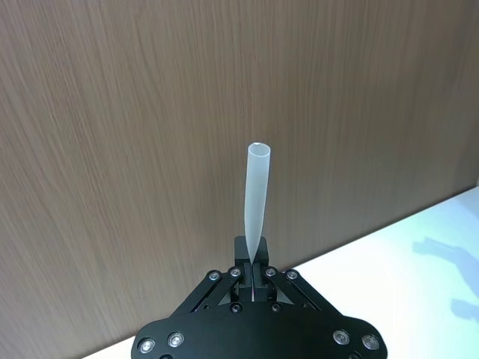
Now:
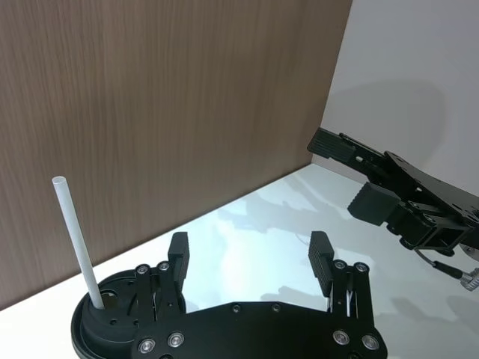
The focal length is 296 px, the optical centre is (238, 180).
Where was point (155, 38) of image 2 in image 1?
[297, 84]
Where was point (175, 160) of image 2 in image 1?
[314, 194]
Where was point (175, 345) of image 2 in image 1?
on the gripper
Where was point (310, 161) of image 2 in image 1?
[475, 183]
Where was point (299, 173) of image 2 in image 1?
[458, 200]
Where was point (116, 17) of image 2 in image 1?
[262, 75]
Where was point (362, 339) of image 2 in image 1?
on the gripper
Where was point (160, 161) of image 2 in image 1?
[299, 197]
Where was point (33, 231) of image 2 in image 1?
[194, 259]
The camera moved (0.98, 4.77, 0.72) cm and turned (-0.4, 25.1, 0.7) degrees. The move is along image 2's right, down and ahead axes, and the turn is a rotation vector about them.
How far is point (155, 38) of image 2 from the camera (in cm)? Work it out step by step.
In image 1: (297, 84)
Lens distortion: small
With the camera's turn undone = (297, 84) rotated by (0.4, -25.1, -0.7) degrees = (164, 81)
Shift in y = 81 - 38 = 43 px
Pixels from centre = 81 - 180 = -99 px
Depth = (focal length · move down - pixels from centre · move ahead) / shift = (296 · 4.77 - (-99) · 0.72) / 43 = (1411.92 - (-71.28)) / 43 = 1483.2 / 43 = 34.5 cm
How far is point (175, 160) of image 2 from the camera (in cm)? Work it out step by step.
In image 1: (314, 194)
Lens distortion: small
With the camera's turn undone = (314, 194) rotated by (0.4, -25.1, -0.7) degrees = (182, 192)
Shift in y = 192 - 160 = 32 px
Pixels from centre = 192 - 180 = 12 px
Depth = (focal length · move down - pixels from centre · move ahead) / shift = (296 · 4.77 - 12 · 0.72) / 32 = (1411.92 - 8.64) / 32 = 1403.28 / 32 = 43.9 cm
